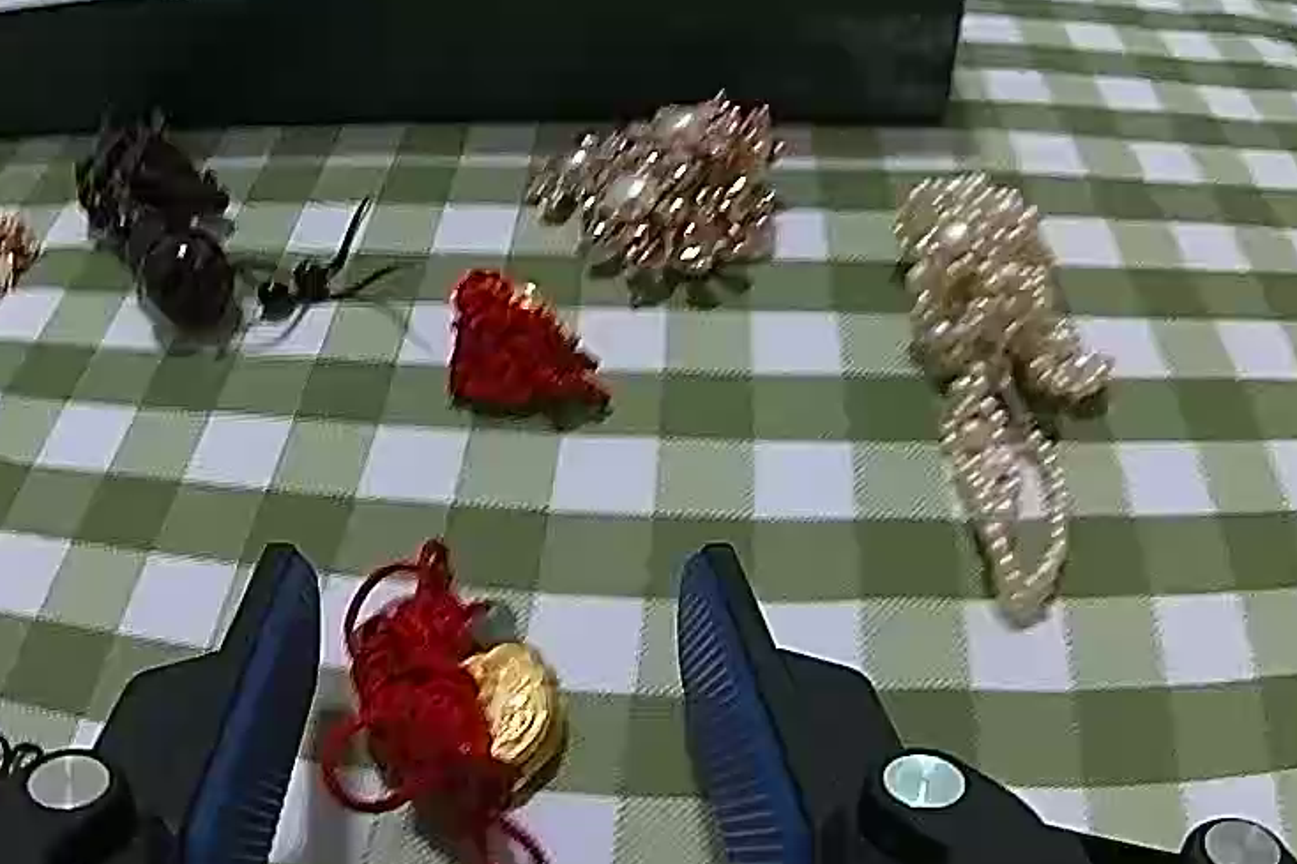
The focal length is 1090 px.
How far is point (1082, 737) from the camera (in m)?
0.115
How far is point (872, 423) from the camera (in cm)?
15.9
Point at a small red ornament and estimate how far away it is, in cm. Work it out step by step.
Location: (515, 357)
Edges: (529, 285), (529, 409)
Size in the image = 409 - 285 = 124 px
Physical size ≈ 1.9 cm
Distance = focal length * physical size / size in the image = 1090 * 1.9 / 124 = 16.7 cm
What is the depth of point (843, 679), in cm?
9.2
